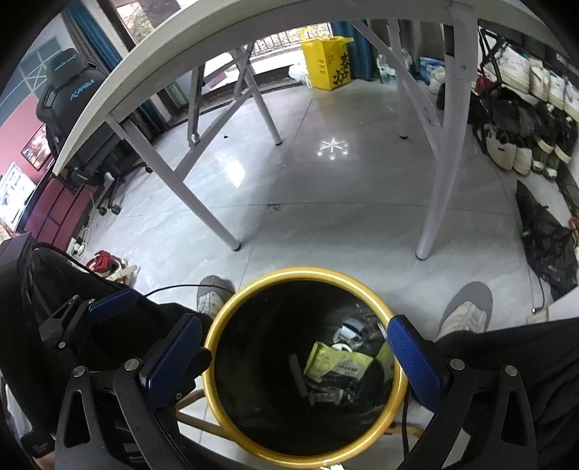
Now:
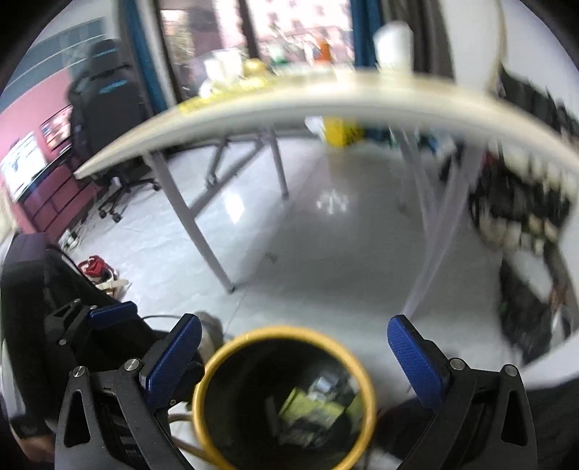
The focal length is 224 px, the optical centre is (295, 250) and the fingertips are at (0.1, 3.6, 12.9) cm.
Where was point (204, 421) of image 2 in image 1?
[217, 397]
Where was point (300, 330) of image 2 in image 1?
[311, 270]
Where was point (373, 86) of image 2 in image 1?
out of view
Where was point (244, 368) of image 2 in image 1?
[259, 325]
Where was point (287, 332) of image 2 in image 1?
[297, 273]
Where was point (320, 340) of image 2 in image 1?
[334, 277]
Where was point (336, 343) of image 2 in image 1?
[353, 280]
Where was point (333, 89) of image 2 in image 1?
out of view
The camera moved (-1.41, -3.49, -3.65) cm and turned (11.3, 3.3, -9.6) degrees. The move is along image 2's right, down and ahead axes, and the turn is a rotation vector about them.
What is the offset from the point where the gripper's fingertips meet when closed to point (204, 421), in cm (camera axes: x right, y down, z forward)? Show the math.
Match in image 1: (217, 397)
Lens distortion: too large to triangulate
Depth ≈ 21.8 cm
Right of the camera ≈ -12.3 cm
Down from the camera ≈ 23.1 cm
Offset = (right, down, depth) - fingertips = (-12.3, 23.1, 21.8) - (0.1, 3.6, 12.9) = (-12.4, 19.5, 8.9) cm
Between the fingers? no
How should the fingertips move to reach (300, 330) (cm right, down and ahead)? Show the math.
Match in image 1: (311, 270)
Lens distortion: too large to triangulate
Depth ≈ 29.0 cm
Right of the camera ≈ 0.6 cm
Down from the camera ≈ 10.8 cm
Offset = (right, down, depth) - fingertips = (0.6, 10.8, 29.0) - (0.1, 3.6, 12.9) = (0.5, 7.2, 16.1) cm
Between the fingers? no
